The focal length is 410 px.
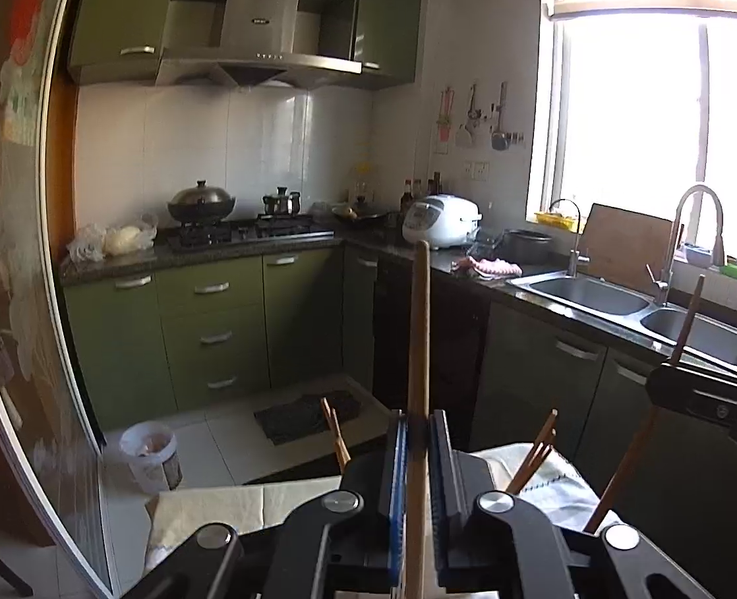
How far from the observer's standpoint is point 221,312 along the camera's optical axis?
5.398 ft

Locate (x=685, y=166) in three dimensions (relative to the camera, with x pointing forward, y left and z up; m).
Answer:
(1.097, -1.144, 0.521)

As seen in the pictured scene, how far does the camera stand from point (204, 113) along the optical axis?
1.82 meters

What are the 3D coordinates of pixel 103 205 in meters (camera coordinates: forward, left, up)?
(1.669, 1.326, 0.480)

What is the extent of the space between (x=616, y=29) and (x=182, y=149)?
2.09 meters

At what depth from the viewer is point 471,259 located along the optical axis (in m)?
1.22

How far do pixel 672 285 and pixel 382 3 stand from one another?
1.91m

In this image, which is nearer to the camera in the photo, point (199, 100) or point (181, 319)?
point (181, 319)

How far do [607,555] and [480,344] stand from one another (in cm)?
121.5

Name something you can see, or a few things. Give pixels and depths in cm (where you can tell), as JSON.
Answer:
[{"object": "light wooden chopstick", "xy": [417, 354]}, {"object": "sink", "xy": [616, 298], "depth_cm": 114.8}]

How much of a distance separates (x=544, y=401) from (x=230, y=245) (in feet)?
4.34

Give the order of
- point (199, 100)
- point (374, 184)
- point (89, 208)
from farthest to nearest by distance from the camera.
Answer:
point (374, 184) > point (199, 100) > point (89, 208)

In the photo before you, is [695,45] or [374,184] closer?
[695,45]

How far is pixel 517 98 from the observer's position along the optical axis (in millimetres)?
1570

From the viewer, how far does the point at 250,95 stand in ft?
6.31

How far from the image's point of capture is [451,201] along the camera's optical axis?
63.66 inches

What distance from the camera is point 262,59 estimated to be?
58.94 inches

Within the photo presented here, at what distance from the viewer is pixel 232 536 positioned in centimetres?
6.6
